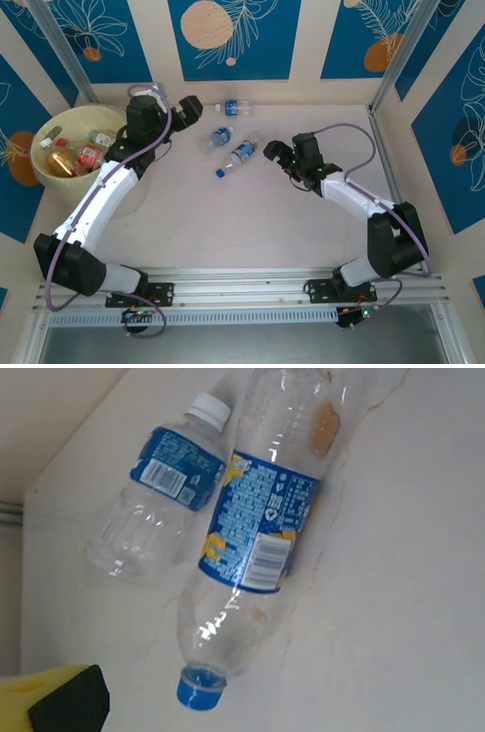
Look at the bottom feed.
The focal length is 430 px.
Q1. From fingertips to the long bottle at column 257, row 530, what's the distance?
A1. 15.8 centimeters

